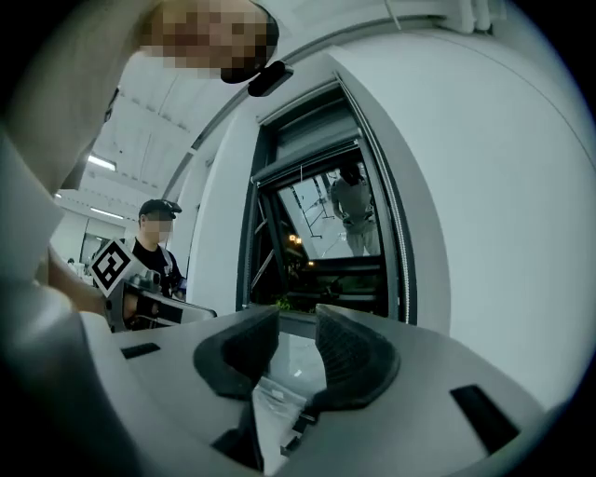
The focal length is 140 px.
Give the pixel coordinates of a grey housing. column 306, row 140
